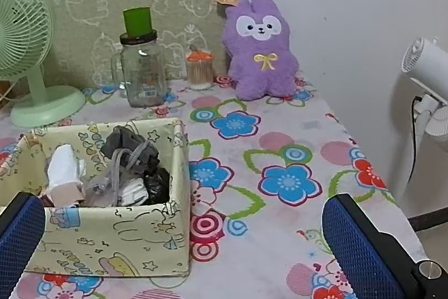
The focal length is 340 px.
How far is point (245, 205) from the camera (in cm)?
38.0
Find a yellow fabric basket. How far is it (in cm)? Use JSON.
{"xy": [119, 245], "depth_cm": 27.5}
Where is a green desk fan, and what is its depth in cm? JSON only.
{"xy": [0, 41], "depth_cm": 51.8}
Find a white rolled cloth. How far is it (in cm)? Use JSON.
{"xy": [64, 169], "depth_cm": 31.2}
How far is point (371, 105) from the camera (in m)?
0.804
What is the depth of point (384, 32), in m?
0.725
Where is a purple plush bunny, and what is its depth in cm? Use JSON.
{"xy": [260, 49], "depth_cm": 62.7}
